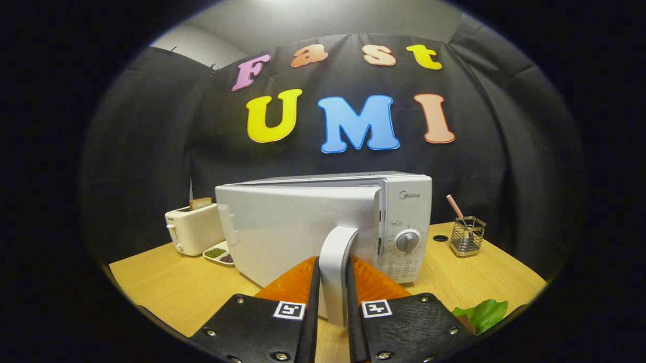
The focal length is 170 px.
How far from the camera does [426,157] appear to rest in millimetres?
636

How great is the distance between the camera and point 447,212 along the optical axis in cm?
60.6

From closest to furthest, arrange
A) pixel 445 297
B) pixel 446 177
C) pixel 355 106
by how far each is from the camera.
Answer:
pixel 445 297 < pixel 446 177 < pixel 355 106

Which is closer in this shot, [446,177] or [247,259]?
[247,259]

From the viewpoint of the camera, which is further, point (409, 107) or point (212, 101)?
point (212, 101)

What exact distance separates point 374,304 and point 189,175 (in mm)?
1186

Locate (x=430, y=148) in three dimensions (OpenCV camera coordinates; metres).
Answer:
(0.458, -0.167, 0.630)

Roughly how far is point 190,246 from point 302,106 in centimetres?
79.3

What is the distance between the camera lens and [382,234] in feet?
0.854

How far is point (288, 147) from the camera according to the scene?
76.5cm

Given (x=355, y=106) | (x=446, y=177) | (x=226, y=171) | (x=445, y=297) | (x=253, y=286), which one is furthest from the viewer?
(x=226, y=171)

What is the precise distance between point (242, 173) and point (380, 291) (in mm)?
866

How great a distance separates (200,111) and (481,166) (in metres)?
1.646

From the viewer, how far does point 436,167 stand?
0.623 m

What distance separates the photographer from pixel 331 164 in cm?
72.7

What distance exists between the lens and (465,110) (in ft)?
1.805

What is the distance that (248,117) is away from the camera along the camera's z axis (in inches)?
31.85

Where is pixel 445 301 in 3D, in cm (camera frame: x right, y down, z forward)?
(21.8, 24.6, 17.4)

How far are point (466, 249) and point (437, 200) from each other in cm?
35.2

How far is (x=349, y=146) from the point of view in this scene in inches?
27.87

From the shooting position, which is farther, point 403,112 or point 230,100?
point 230,100

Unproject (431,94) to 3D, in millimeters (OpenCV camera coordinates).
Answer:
(510, -492, 616)

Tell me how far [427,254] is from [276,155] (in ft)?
2.444
